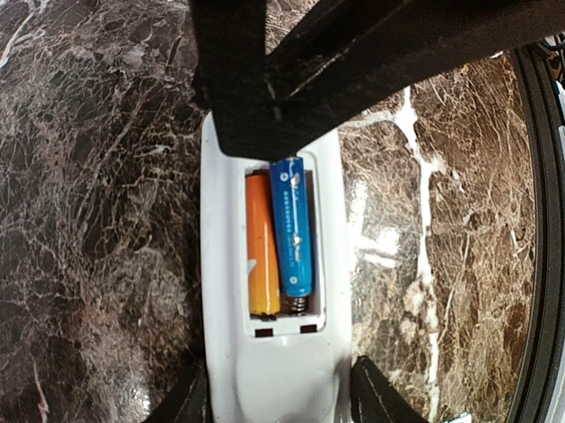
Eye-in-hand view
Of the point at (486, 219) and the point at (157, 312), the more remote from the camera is the point at (486, 219).
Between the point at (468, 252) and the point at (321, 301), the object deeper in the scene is the point at (468, 252).
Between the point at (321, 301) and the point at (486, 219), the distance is 11.0 cm.
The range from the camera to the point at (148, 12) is 12.2 cm.
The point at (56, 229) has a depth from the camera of 9.5 cm.
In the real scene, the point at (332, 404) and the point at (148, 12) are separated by 18.8 cm, point to point.
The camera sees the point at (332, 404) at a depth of 8.2 cm.
